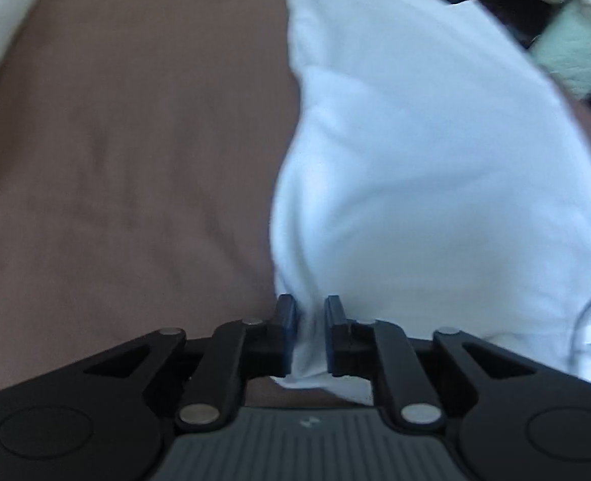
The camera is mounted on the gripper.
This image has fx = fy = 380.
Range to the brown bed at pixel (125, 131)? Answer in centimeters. 19.7
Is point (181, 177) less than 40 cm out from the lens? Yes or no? yes
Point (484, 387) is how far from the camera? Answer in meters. 0.066
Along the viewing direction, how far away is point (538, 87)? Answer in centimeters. 48.3
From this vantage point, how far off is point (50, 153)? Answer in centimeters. 17.2
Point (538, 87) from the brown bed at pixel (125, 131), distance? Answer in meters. 0.596
